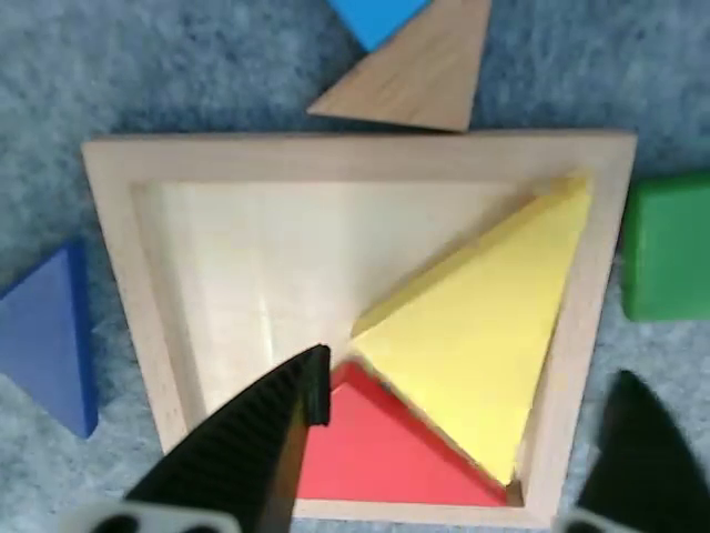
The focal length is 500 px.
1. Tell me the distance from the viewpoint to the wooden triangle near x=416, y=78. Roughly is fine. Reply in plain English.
Seen from the camera, the wooden triangle near x=416, y=78 lies at a depth of 0.10 meters.
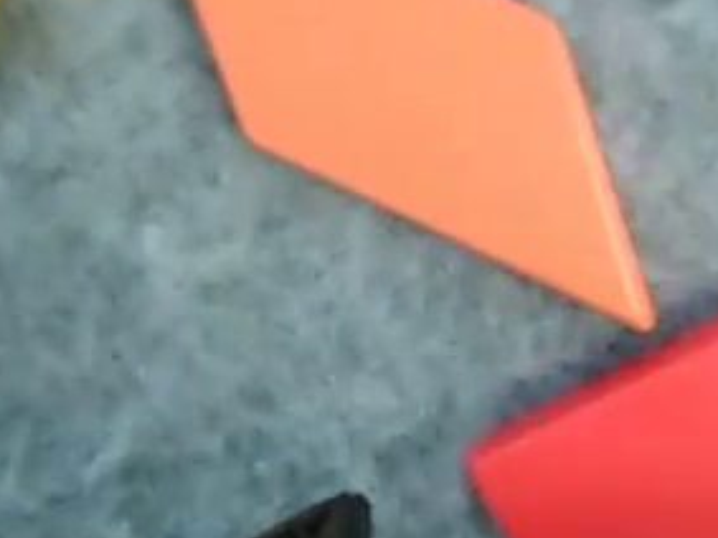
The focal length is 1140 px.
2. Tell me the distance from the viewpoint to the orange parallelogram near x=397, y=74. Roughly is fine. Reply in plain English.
Seen from the camera, the orange parallelogram near x=397, y=74 lies at a depth of 0.12 meters.
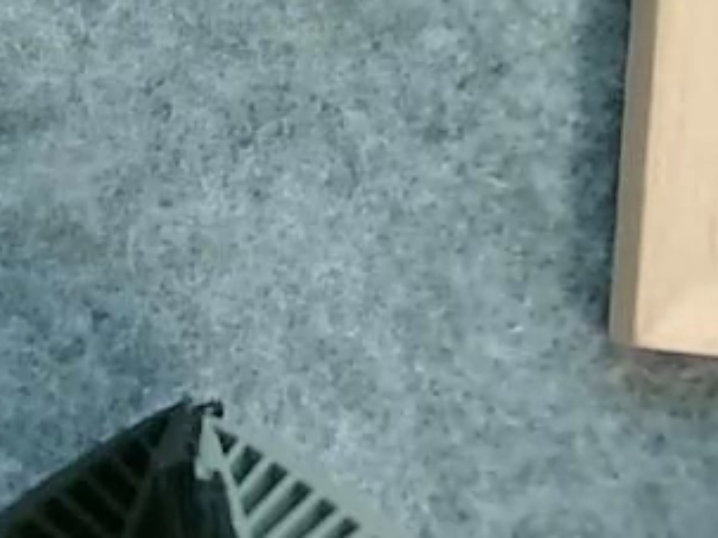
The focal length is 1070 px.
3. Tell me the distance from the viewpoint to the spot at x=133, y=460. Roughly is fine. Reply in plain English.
Seen from the camera, the spot at x=133, y=460 lies at a depth of 0.12 meters.
